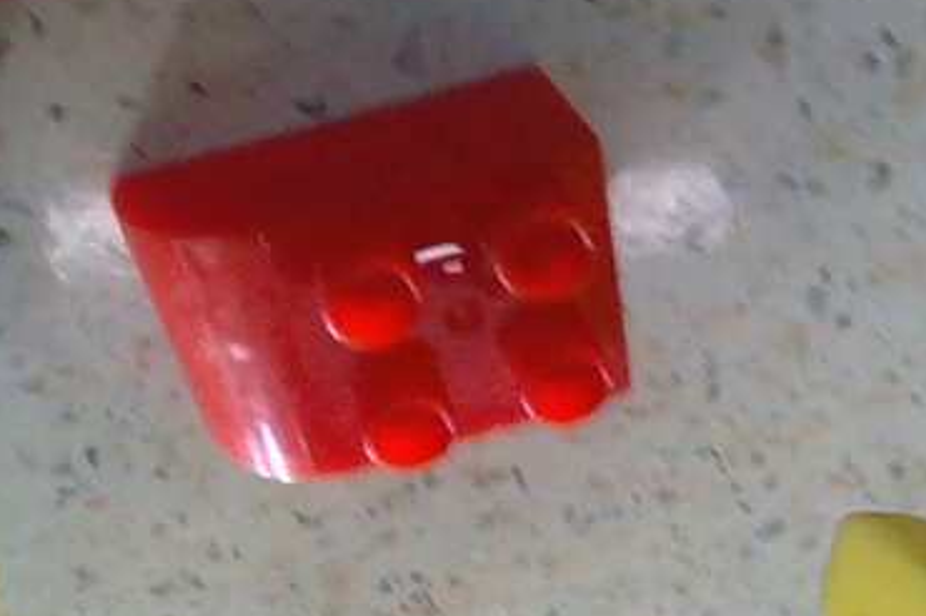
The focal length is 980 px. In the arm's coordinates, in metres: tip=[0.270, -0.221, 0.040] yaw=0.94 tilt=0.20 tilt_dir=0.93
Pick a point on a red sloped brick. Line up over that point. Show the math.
Red sloped brick: at (379, 279)
Spot straight below the gripper: (385, 487)
Gap right in the image ≈ 0.000 m
Gap up in the image ≈ 0.027 m
Image right, in the arm's axes = (cos(yaw), sin(yaw)) = (cos(0.94), sin(0.94)) = (0.590, 0.808)
Image up, in the arm's axes = (-sin(yaw), cos(yaw)) = (-0.808, 0.590)
Move = gap right * image right + gap up * image up = 0.000 * (0.590, 0.808) + 0.027 * (-0.808, 0.590) = (-0.022, 0.016) m
Goal = tip + move = (0.270, -0.221) + (-0.022, 0.016) = (0.248, -0.205) m
Length of the move = sqrt((-0.022)^2 + 0.016^2) = 0.027 m
Already lined up (within 0.02 m)? 0.027 >= 0.02, so no
